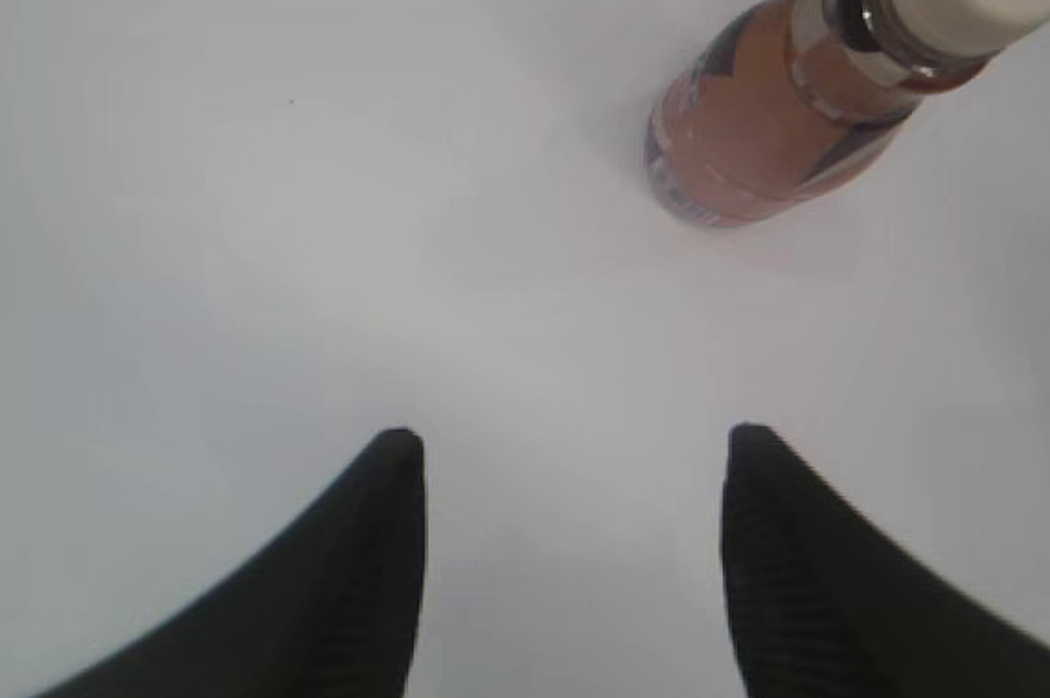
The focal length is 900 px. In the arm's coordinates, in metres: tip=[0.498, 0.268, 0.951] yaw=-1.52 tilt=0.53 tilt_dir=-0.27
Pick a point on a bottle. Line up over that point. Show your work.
Bottle: at (806, 87)
Spot straight below the gripper: (467, 422)
Offset right in the picture: about 0.070 m
Offset up in the picture: about 0.084 m
Picture right, in the arm's axes = (cos(yaw), sin(yaw)) = (cos(-1.52), sin(-1.52)) = (0.051, -0.999)
Picture up, in the arm's axes = (-sin(yaw), cos(yaw)) = (0.999, 0.051)
Move = offset right * picture right + offset up * picture up = 0.070 * (0.051, -0.999) + 0.084 * (0.999, 0.051) = (0.087, -0.066) m
New position = tip + move = (0.498, 0.268) + (0.087, -0.066) = (0.585, 0.202) m
Length of the move = sqrt(0.087^2 + (-0.066)^2) = 0.109 m
Lined up before moving (within 0.02 m)? 0.109 >= 0.02, so no
